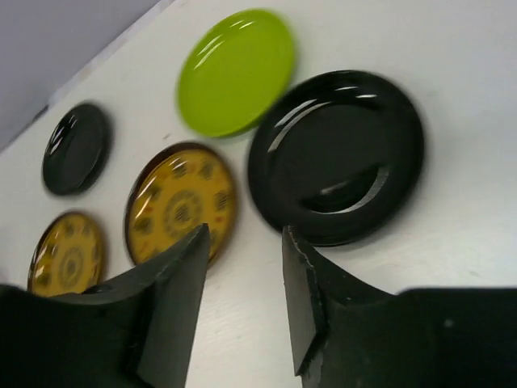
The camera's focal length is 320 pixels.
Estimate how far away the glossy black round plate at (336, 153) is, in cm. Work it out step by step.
Physical span ~ 14.5 cm
Opposite edges: (270, 224), (401, 92)
Span in the image = sqrt((401 - 270)**2 + (224 - 92)**2) = 186 px
Distance = focal length * physical span / span in the image = 320 * 14.5 / 186 = 24.9 cm
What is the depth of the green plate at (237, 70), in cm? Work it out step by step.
Physical span ~ 14.4 cm
Opposite edges: (186, 121), (283, 24)
Span in the image = sqrt((283 - 186)**2 + (121 - 24)**2) = 137 px
Distance = focal length * physical span / span in the image = 320 * 14.4 / 137 = 33.6 cm
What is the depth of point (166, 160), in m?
0.36
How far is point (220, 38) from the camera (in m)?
0.36
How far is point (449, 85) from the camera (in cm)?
23.6
